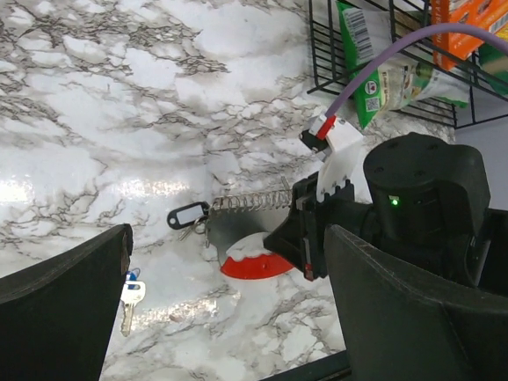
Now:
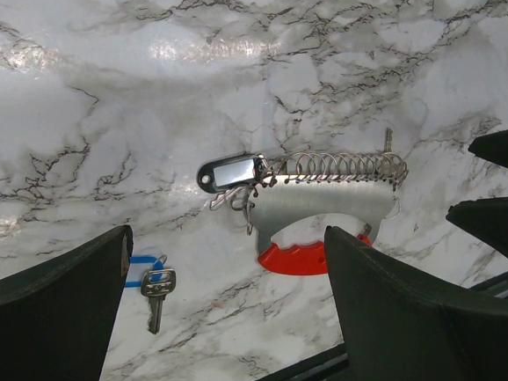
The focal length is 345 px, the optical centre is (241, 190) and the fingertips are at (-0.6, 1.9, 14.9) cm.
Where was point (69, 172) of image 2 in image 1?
[84, 206]
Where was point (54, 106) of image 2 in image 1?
[82, 168]
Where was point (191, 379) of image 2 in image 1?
out of view
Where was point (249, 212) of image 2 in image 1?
[207, 235]
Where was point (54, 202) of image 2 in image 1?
[71, 225]
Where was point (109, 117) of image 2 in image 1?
[112, 176]
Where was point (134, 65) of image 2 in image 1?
[129, 150]
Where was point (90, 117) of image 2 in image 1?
[101, 175]
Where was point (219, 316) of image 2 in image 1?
[175, 329]
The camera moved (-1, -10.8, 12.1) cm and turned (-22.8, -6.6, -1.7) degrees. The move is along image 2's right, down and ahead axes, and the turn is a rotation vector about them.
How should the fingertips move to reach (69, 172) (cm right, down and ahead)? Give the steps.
In image 1: (84, 206)
Lens distortion: small
Without the rotation = (84, 206) rotated by (22.8, 6.6, 1.7) degrees = (123, 62)
Disparity in y = 62 - 172 = -110 px
Pixels from centre = 62 - 190 = -128 px
Depth = (focal length × move down - pixels from centre × move ahead) / disparity = (345 × (-10.8) - (-128) × 12.1) / (-110) = (-3726 - (-1548.8)) / (-110) = -2177.2 / (-110) = 19.8 cm
Right of the camera = (x - centre x) × depth / focal length = (69 - 241) × 19.8 / 345 = -9.9 cm
Down from the camera = (y - centre y) × depth / focal length = (172 - 190) × 19.8 / 345 = -1.0 cm
Offset = (right, down, depth) - fingertips = (-9.9, -1.0, 19.8) - (-0.6, 1.9, 14.9) = (-9.3, -2.9, 4.9) cm
Would closing now pinch that exact spot? no
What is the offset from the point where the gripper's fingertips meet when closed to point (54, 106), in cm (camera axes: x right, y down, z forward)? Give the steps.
In image 1: (82, 168)
Lens distortion: small
Without the rotation = (82, 168) rotated by (22.8, 6.6, 1.7) degrees = (116, 18)
Disparity in y = 18 - 106 = -88 px
Pixels from centre = 18 - 190 = -172 px
Depth = (focal length × move down - pixels from centre × move ahead) / disparity = (345 × (-10.8) - (-172) × 12.1) / (-88) = (-3726 - (-2081.2)) / (-88) = -1644.8 / (-88) = 18.7 cm
Right of the camera = (x - centre x) × depth / focal length = (54 - 241) × 18.7 / 345 = -10.1 cm
Down from the camera = (y - centre y) × depth / focal length = (106 - 190) × 18.7 / 345 = -4.6 cm
Offset = (right, down, depth) - fingertips = (-10.1, -4.6, 18.7) - (-0.6, 1.9, 14.9) = (-9.5, -6.5, 3.8) cm
Would closing now pinch that exact spot? no
